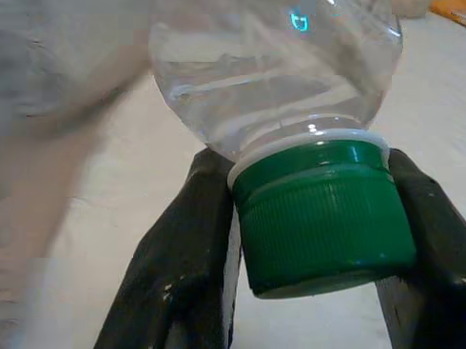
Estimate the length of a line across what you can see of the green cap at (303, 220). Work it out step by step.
True span ≈ 2.8 cm
Edges: (241, 233), (400, 201)
Span in the image = √((400 - 241)² + (233 - 201)²) = 162 px
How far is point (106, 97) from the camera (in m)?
0.487
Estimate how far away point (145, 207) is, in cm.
35.7
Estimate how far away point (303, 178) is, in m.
0.063
